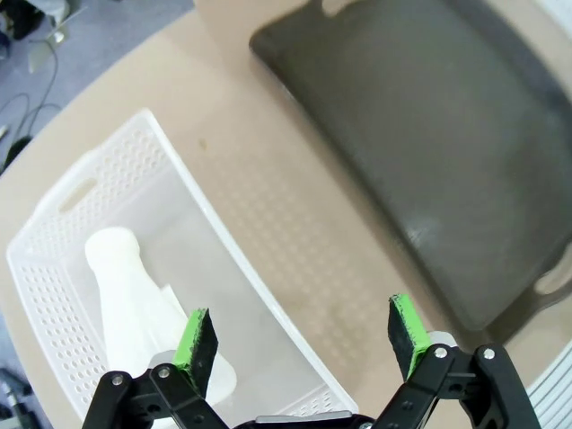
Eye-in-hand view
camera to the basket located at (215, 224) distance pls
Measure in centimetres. approx. 22.0cm
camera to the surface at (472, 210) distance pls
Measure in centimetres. approx. 27.2cm
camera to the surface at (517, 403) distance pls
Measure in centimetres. approx. 6.3cm
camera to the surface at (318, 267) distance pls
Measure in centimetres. approx. 28.0cm
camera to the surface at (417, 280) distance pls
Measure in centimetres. approx. 26.9cm
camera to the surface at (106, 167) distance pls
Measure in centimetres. approx. 25.6cm
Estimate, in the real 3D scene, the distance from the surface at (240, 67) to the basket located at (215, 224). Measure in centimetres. approx. 19.6cm
